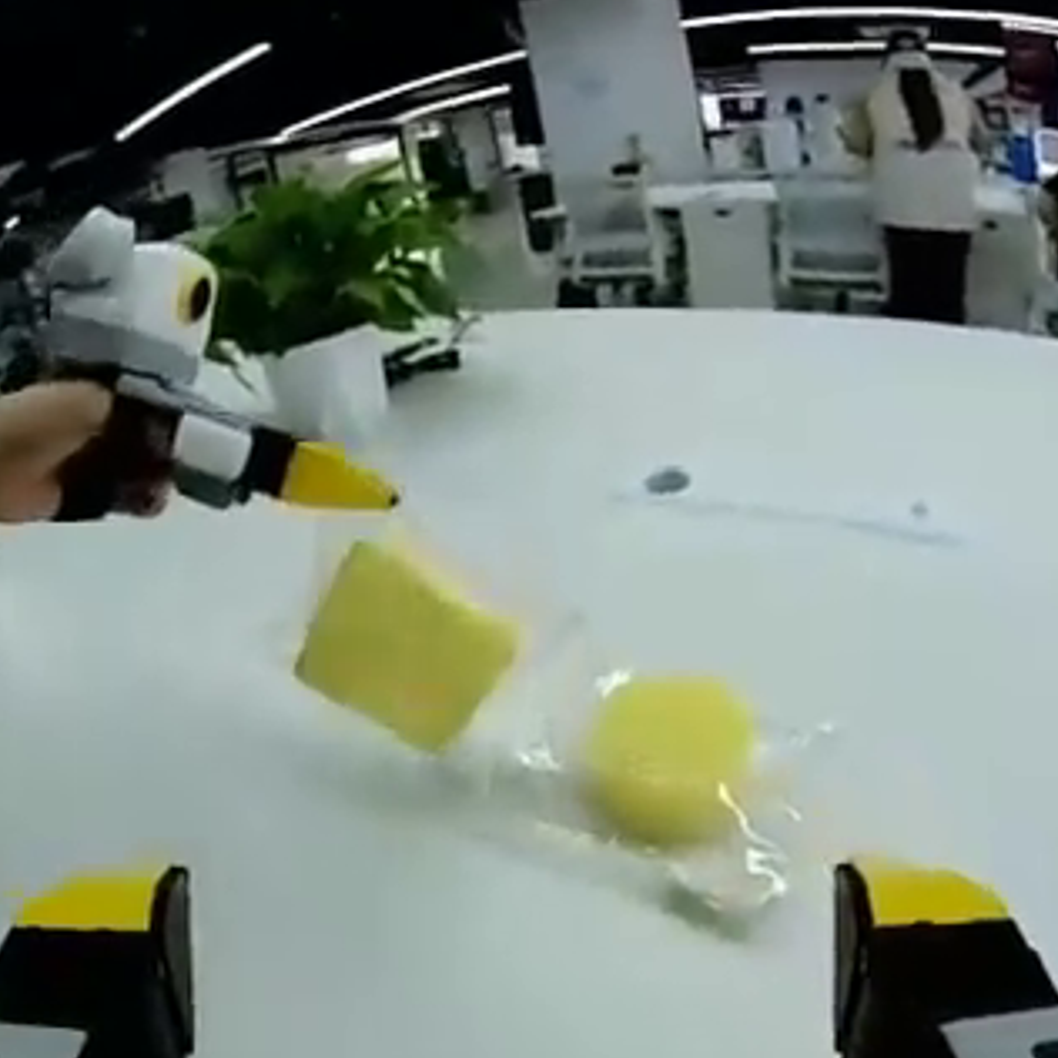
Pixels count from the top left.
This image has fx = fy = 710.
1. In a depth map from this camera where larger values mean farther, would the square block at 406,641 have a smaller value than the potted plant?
yes
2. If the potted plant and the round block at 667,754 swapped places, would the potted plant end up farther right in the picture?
yes
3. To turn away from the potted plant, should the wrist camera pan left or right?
right
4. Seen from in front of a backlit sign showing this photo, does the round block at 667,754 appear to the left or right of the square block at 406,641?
right
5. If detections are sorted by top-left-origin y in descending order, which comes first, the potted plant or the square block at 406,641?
the square block
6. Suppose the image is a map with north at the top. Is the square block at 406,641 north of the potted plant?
no
